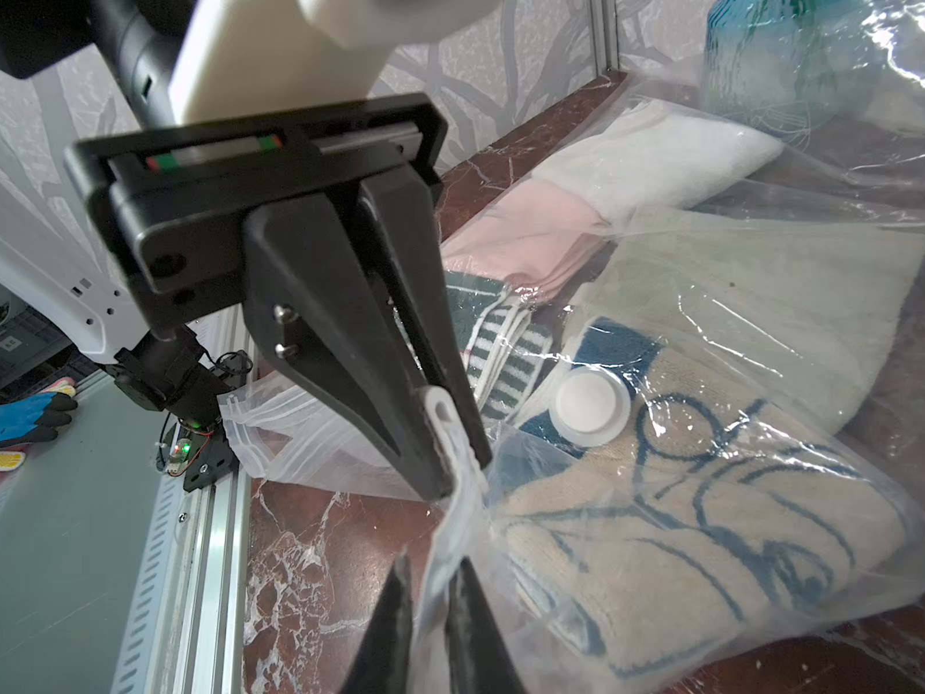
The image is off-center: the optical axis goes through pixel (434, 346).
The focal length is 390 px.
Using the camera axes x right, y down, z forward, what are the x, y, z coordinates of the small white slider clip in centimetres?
0.3, 1.7, 11.0

